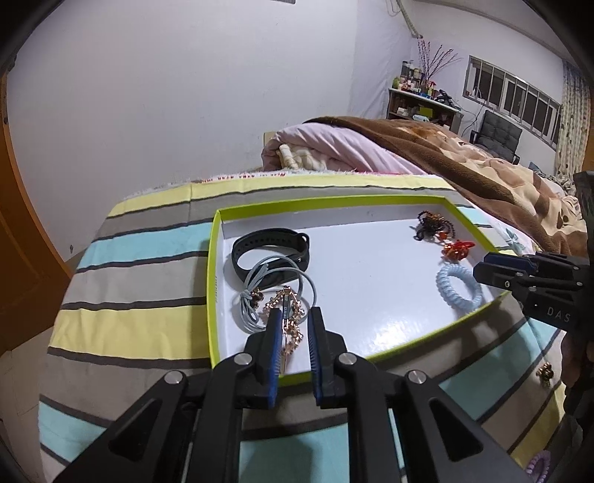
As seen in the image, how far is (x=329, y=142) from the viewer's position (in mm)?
510

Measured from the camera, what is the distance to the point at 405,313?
0.16 meters

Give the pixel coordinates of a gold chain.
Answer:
(288, 319)

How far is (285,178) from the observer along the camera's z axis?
12.02 inches

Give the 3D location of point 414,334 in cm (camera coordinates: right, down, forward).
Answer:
(9.1, 5.9, 14.7)

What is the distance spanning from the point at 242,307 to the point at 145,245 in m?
0.14

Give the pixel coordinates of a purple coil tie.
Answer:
(538,469)

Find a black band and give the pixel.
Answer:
(271, 249)

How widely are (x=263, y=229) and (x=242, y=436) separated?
0.573 ft

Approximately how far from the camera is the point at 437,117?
64.88 inches

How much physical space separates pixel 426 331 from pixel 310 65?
1548 mm

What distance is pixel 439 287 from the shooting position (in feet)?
0.59

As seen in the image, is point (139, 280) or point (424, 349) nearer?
point (424, 349)

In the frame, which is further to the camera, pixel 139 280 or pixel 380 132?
pixel 380 132

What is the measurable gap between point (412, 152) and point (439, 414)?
0.63 metres

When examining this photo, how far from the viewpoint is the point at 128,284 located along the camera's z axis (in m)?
0.17

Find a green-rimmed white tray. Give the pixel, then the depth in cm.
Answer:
(213, 260), 15.8 cm

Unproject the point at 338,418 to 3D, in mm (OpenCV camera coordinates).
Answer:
(27, 97, 109)

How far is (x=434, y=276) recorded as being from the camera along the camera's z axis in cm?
18.9

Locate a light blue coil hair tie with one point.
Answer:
[457,286]

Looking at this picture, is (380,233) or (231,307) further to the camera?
(380,233)

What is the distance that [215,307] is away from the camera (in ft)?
0.44
